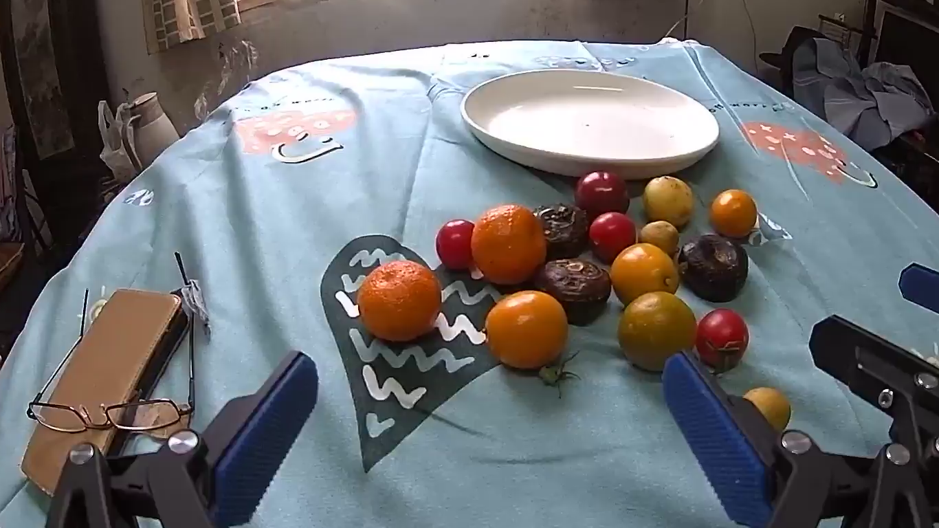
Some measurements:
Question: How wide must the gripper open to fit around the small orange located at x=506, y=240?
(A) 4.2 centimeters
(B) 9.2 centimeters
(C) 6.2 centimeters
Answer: A

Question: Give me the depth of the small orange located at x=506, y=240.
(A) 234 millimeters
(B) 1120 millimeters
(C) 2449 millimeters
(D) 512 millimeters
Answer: A

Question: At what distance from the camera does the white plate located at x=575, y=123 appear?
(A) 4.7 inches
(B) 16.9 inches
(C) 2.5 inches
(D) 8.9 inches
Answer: B

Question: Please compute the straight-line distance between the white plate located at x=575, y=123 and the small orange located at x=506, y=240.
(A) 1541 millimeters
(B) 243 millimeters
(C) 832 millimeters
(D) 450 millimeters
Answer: B

